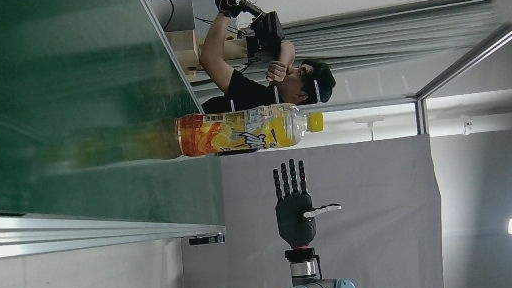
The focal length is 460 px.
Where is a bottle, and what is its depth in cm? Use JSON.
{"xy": [260, 133], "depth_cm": 74.2}
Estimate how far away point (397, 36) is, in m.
2.783
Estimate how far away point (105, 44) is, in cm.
37.5
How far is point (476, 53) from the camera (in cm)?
121.6
